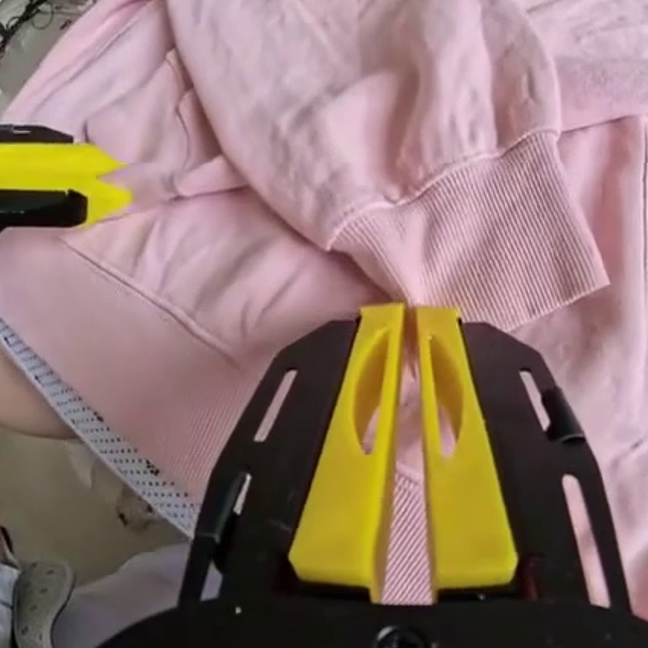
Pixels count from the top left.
Input: Work out how far the spot at x=175, y=306 is from the camera's viewpoint.
Options: 506 mm | 56 mm | 243 mm | 117 mm
Output: 243 mm
Input: Work out how far the spot at x=560, y=192 is from the camera's viewpoint.
Options: 179 mm | 114 mm
Output: 179 mm
Input: Work out how far the spot at x=294, y=572 is from the camera's viewpoint.
Options: 109 mm | 63 mm
Output: 63 mm
Input: Work out how far the spot at x=314, y=289 is from the camera's viewpoint.
Options: 108 mm | 220 mm | 154 mm
Output: 220 mm
Input: Work out how far the spot at x=292, y=20 is from the camera's viewpoint.
Options: 1124 mm | 2248 mm | 281 mm | 562 mm
Output: 281 mm
Input: Work out how far the spot at x=320, y=374 is from the camera's viewpoint.
Options: 97 mm | 141 mm | 66 mm
Output: 97 mm
